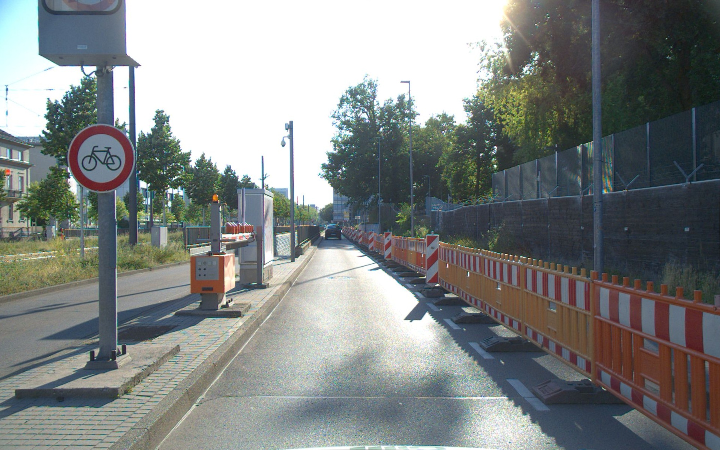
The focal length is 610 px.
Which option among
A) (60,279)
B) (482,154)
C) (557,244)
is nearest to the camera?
(60,279)

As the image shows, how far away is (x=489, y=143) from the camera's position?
68882 mm

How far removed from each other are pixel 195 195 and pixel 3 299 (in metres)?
28.5

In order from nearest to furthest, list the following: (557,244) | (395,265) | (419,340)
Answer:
(419,340) < (557,244) < (395,265)

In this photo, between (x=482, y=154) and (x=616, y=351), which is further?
(x=482, y=154)

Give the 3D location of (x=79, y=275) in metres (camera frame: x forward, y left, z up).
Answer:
(16.46, 7.79, -1.39)

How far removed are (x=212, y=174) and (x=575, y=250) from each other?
27980 millimetres

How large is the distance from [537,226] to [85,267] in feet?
48.7

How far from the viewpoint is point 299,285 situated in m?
15.5

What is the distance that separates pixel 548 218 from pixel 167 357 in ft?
50.6

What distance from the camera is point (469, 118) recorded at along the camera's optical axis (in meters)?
70.0

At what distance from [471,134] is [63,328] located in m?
61.7

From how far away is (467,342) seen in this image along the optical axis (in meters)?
8.18

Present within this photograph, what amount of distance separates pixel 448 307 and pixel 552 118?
35422 millimetres

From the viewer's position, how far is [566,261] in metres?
17.8

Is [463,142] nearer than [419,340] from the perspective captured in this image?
No

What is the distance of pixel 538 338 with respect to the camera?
729 cm

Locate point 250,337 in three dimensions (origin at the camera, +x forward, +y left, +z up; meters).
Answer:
(7.93, 1.52, -1.45)

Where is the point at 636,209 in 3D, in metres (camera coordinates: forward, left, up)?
(13.68, -6.12, 0.27)

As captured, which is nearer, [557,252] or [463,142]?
[557,252]

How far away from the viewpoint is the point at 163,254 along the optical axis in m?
24.2

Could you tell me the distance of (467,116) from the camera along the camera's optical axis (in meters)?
70.0

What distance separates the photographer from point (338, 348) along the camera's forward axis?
775 cm
